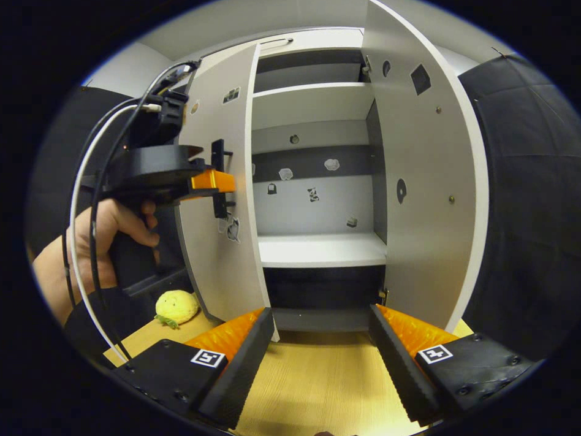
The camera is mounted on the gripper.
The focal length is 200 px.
**Which object has the greater depth, the soft yellow toy at (174, 306) or the surface at (413, 166)? Reply in plain English.**
the soft yellow toy at (174, 306)

**Which would the camera see as farther away: the shoe cabinet at (317, 247) or the surface at (456, 252)? Reply in plain English.**
Probably the shoe cabinet at (317, 247).

**Compute the norm of the vector from the surface at (267, 366) to the soft yellow toy at (174, 306). Reply in plain English.**
approx 42.1 cm

**Please report the distance between the lens and the surface at (426, 296). Reply in plain English.**
Looks like 17.2 cm.

**In the actual world, the shoe cabinet at (317, 247) is how far from the surface at (413, 166)? Reply in plain English.**
That's roughly 34.8 cm.

**Camera distance of the surface at (267, 366)? Reply in plain English.**
39.4 cm.

**What depth does the camera see the surface at (348, 84) at? Reply in plain English.**
35.2 cm or so.

**What's the range from the camera to the surface at (401, 146)? Reply in plain English.**
That's 23.8 cm.

